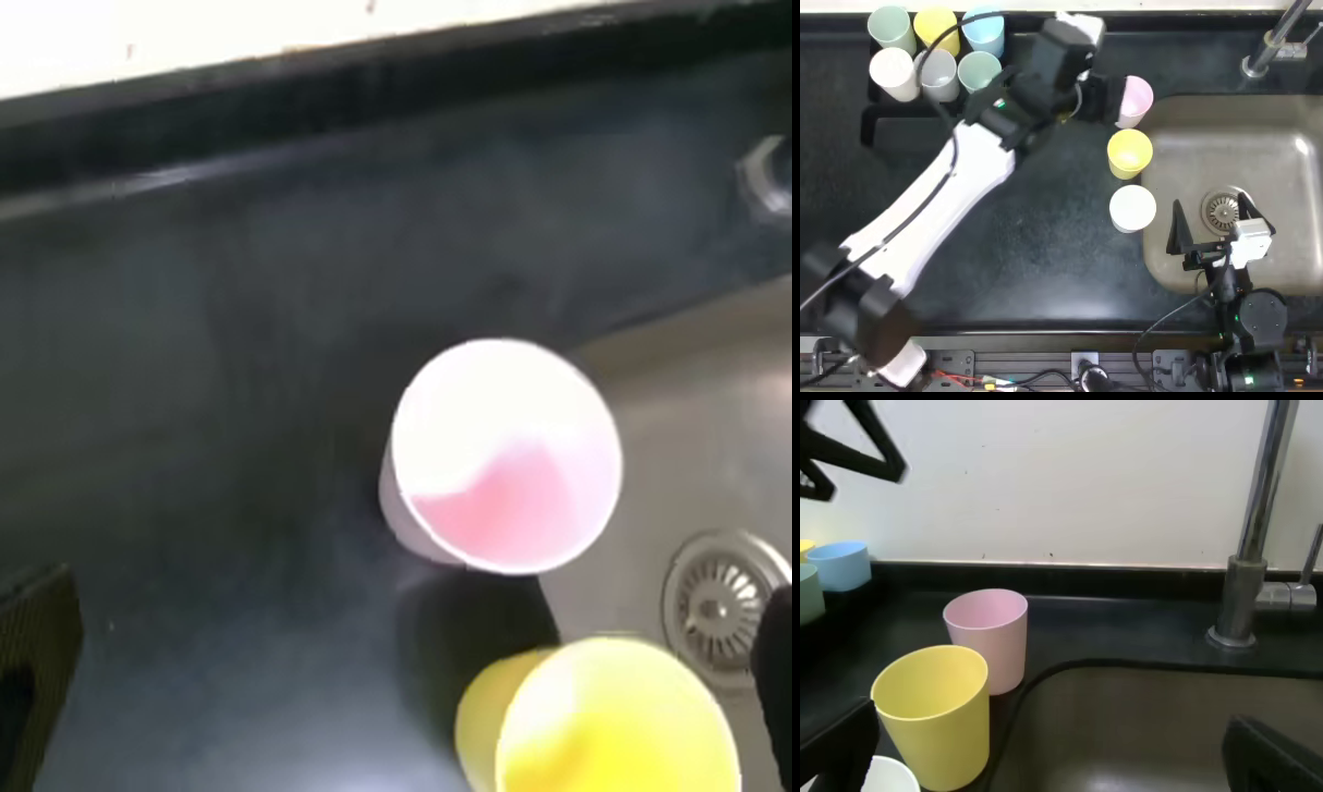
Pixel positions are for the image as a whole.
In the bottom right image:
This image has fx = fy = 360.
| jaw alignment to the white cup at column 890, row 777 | left by 4.5 inches / down by 6.2 inches |
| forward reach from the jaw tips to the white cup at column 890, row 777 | 3.4 inches |
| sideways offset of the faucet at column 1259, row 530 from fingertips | right by 8.0 inches |
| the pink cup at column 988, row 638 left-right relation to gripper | left |
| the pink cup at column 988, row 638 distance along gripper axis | 6.8 inches |
